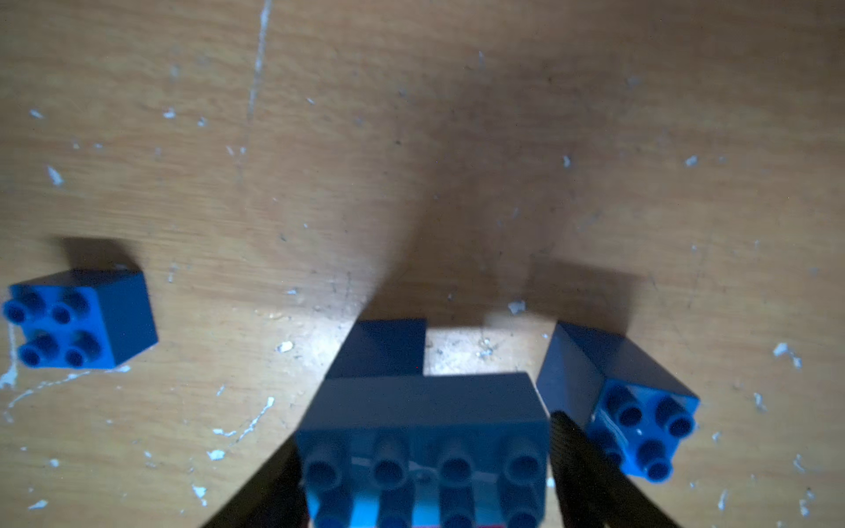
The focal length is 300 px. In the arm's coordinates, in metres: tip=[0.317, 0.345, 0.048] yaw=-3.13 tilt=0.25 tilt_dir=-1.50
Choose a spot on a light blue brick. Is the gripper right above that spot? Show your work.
Light blue brick: pixel (421, 412)
Spot straight below the gripper: (430, 364)
Offset right in the image ≈ -0.002 m
Offset up in the image ≈ 0.024 m (measured in the arm's xy plane; from this camera angle, the point appears below the landing spot)
Image right, in the arm's axes = (cos(yaw), sin(yaw)) = (cos(-3.13), sin(-3.13)) = (-1.000, -0.012)
Image up, in the arm's axes = (-sin(yaw), cos(yaw)) = (0.012, -1.000)
Move = offset right × image right + offset up × image up = -0.002 × (-1.000, -0.012) + 0.024 × (0.012, -1.000) = (0.002, -0.024) m
Goal = tip + move = (0.317, 0.345) + (0.002, -0.024) = (0.319, 0.321) m
Length of the move = √(0.002² + (-0.024)²) = 0.024 m
Lined up (within 0.02 m)? 0.024 ≥ 0.02, so no
